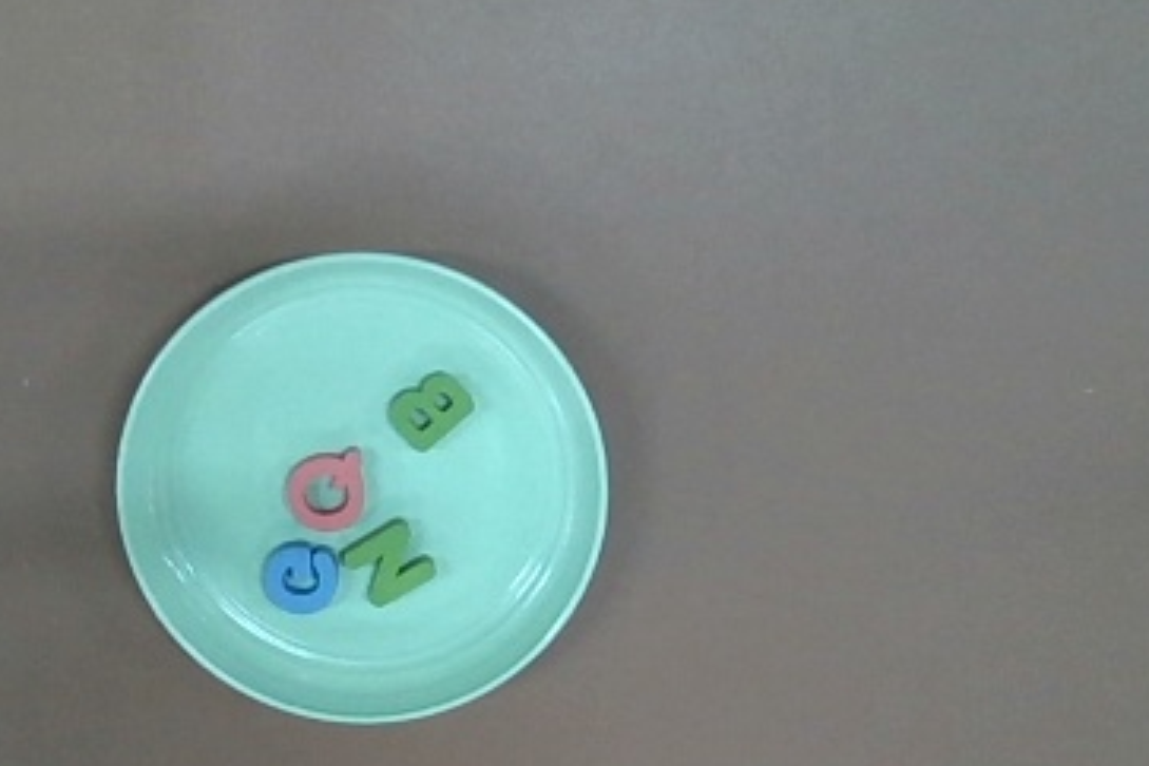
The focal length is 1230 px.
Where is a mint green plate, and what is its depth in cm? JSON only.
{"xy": [394, 359], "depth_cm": 49.8}
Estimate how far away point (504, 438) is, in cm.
50.8
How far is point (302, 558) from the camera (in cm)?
52.0
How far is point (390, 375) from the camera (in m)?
0.50
